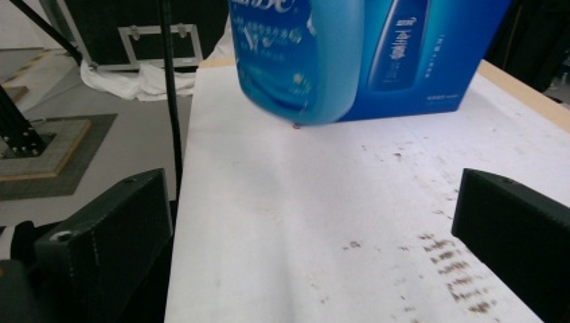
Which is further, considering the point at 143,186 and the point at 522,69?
the point at 522,69

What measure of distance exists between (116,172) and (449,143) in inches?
49.83

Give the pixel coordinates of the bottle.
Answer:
[296,61]

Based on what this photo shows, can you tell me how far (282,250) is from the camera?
10.22 inches

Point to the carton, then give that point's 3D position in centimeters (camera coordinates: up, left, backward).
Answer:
(417, 54), at (13.0, -16.2, -35.2)

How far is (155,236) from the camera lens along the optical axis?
3.30 inches

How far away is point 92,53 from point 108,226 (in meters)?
2.103

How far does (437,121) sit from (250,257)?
0.318 metres

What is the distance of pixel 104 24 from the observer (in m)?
1.645

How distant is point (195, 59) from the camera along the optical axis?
5.987 feet

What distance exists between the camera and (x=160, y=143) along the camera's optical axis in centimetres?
137.8

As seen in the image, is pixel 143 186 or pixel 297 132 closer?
pixel 143 186

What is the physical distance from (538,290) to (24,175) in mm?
1627

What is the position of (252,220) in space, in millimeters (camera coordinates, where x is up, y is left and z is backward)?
(-56, 31, -284)

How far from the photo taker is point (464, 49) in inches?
14.11

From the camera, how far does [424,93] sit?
15.41 inches

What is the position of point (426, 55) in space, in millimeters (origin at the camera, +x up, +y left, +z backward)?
(130, -175, -355)

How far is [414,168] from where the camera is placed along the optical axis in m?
0.335

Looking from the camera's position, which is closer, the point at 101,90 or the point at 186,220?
the point at 186,220
